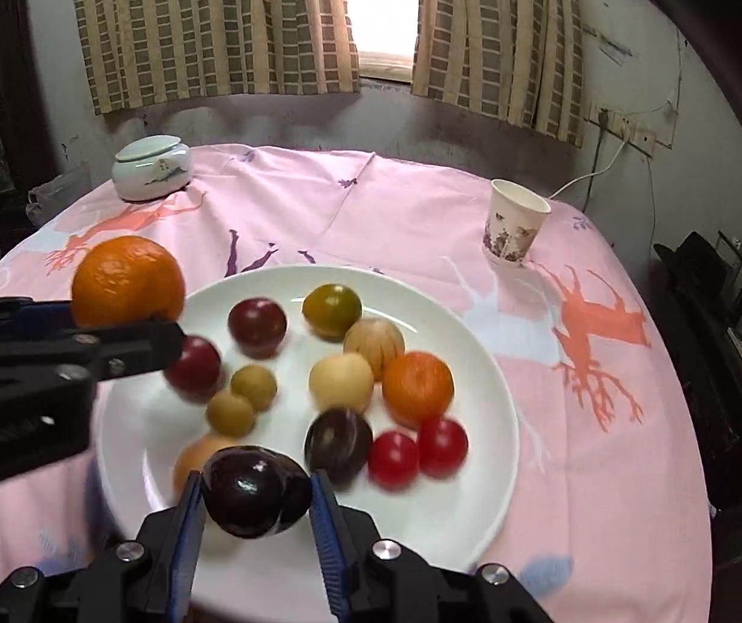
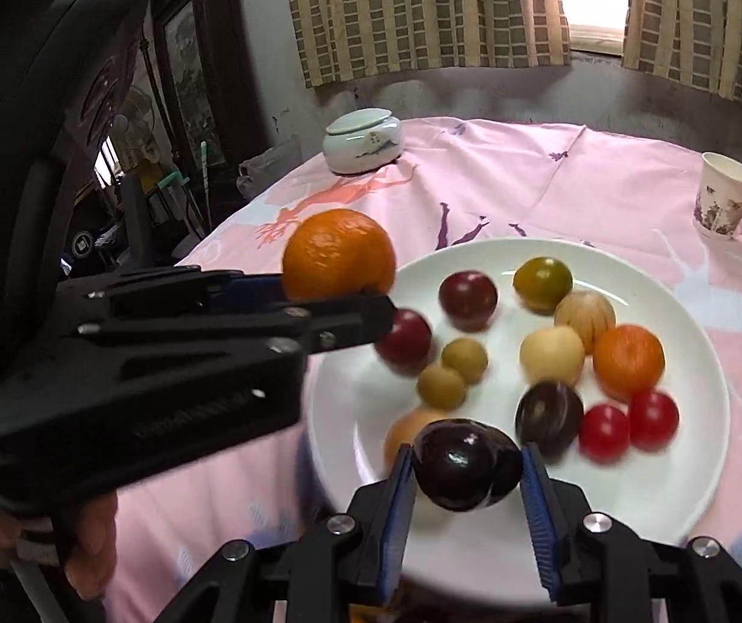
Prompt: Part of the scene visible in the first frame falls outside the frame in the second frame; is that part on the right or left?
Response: right

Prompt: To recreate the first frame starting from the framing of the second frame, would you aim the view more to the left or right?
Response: right

